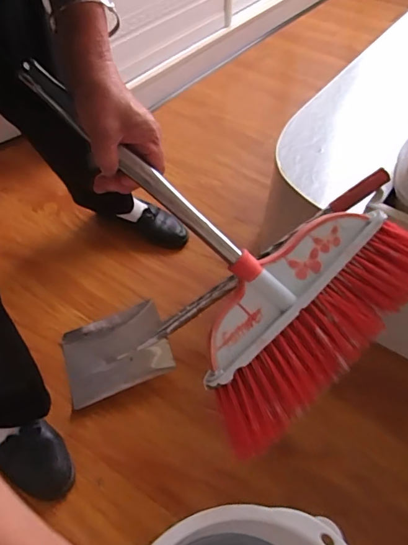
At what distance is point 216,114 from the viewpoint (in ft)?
5.075

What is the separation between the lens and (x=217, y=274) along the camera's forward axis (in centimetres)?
94.5

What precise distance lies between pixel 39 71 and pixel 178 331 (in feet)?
1.846

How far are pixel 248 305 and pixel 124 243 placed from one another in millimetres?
606

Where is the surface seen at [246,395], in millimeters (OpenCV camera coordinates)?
(44, 127, 448)

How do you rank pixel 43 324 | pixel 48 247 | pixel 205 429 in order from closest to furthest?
pixel 205 429 → pixel 43 324 → pixel 48 247

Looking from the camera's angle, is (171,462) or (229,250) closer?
(229,250)

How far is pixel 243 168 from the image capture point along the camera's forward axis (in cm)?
140.2

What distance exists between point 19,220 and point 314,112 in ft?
2.389

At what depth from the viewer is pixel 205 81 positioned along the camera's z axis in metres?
1.604

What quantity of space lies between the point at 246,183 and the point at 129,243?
1.734 feet

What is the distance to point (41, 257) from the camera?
3.249 feet

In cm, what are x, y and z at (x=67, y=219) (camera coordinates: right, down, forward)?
(-33.2, -12.9, 105.8)

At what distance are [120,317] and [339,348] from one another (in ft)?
1.693

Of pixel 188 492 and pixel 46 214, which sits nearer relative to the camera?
pixel 188 492

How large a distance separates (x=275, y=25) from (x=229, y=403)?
2.002 meters

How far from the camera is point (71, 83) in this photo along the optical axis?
1.279 feet

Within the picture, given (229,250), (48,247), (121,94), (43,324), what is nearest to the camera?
(121,94)

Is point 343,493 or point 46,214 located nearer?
point 343,493

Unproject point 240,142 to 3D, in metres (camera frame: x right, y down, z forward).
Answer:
(0.124, -0.437, 1.460)

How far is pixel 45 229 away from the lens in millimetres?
1037

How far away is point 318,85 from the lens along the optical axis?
1712 millimetres

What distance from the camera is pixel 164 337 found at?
31.80 inches
